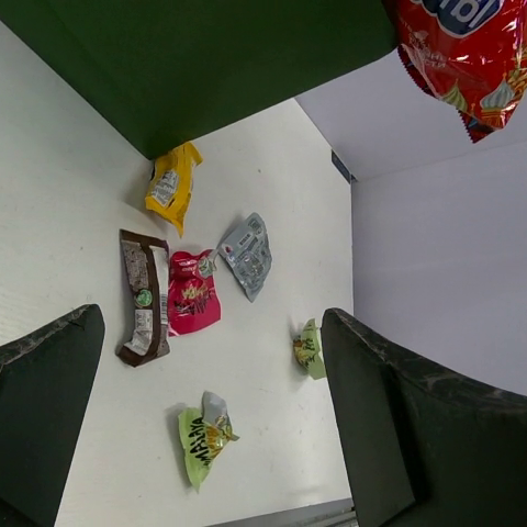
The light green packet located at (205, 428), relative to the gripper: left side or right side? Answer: left
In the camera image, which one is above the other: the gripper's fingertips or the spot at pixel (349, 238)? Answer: the spot at pixel (349, 238)
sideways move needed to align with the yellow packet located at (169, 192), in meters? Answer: left by 0.054 m
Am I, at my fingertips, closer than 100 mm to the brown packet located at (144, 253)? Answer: no
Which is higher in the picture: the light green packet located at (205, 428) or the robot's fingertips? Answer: the robot's fingertips
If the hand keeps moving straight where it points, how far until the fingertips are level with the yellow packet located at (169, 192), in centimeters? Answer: around 25.6 cm
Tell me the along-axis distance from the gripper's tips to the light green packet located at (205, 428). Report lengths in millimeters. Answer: around 74 mm
